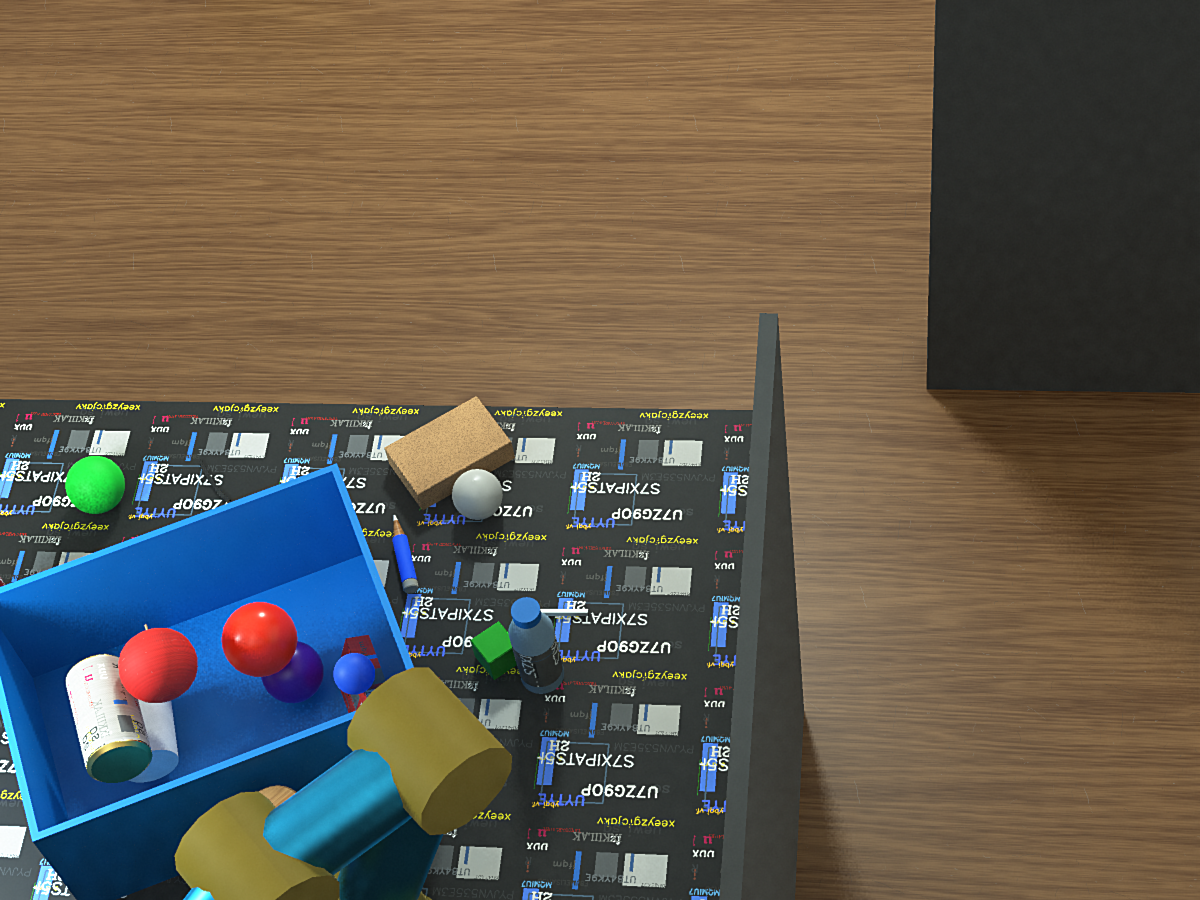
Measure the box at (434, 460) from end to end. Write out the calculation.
Actual size ≈ 12.7 cm
Edges: (401, 480), (497, 425)
Apparent size = √((497 − 401)² + (480 − 425)²) = 111 px
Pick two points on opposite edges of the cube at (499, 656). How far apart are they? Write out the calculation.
Actual size ≈ 4.9 cm
Edges: (483, 631), (508, 670)
Apparent size = √((508 − 483)² + (670 − 631)²) = 46 px
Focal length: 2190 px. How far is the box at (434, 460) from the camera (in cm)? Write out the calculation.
Distance = focal length × actual size / apparent size = 2190 × 12.7 / 111 = 250.6 cm
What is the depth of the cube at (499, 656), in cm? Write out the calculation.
Distance = focal length × actual size / apparent size = 2190 × 4.9 / 46 = 233.3 cm
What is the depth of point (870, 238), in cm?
361.0
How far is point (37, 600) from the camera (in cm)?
231.2
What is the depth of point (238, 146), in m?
3.884
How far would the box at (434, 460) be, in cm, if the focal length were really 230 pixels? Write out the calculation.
Distance = focal length × actual size / apparent size = 230 × 12.7 / 111 = 26.3 cm
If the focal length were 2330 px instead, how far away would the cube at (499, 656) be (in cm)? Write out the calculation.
Distance = focal length × actual size / apparent size = 2330 × 4.9 / 46 = 248.2 cm
